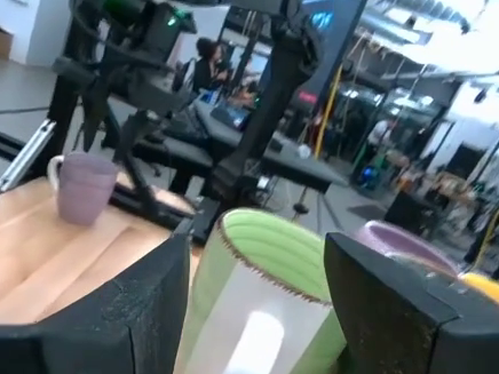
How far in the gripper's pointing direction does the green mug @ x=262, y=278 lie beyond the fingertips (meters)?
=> 0.036
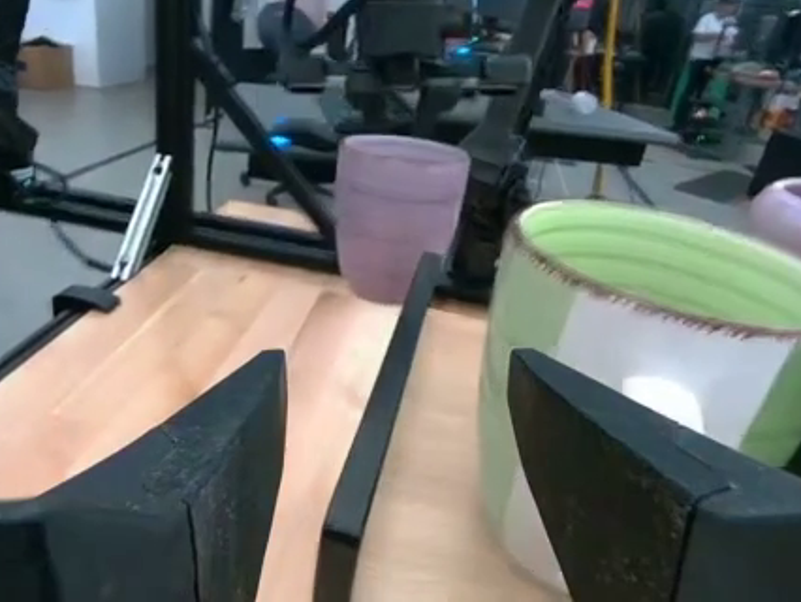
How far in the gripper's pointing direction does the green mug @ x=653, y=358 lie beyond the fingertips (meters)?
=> 0.020
